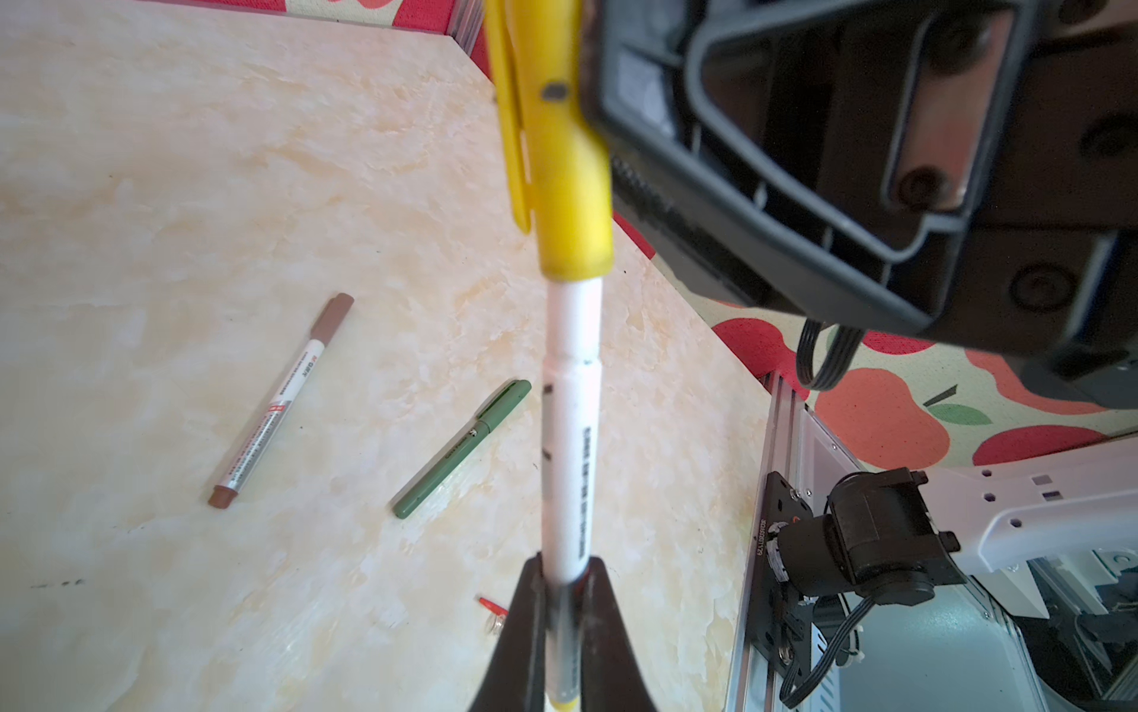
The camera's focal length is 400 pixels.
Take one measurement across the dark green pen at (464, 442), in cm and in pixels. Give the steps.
Real size ≈ 13.5 cm
Opposite edges: (395, 513), (527, 380)
Size in pixels = √((527 - 395)² + (513 - 380)²) = 187 px
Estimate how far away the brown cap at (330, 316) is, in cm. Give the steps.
Real size ≈ 3.7 cm
Opposite edges: (317, 339), (346, 293)
Size in pixels = √((346 - 317)² + (339 - 293)²) = 54 px
Depth = focal length × real size / size in pixels = 400 × 3.7 / 54 = 27.4 cm
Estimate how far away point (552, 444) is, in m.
0.075
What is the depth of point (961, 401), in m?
0.552
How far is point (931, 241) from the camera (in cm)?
7.3
